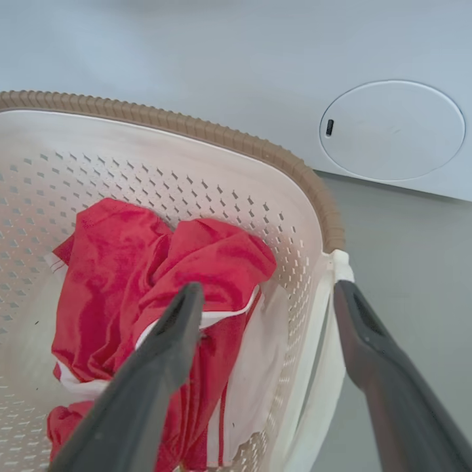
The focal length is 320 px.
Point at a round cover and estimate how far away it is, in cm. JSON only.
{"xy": [392, 130], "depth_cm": 22.7}
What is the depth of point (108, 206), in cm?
26.1
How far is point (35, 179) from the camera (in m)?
0.245
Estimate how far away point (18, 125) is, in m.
0.208
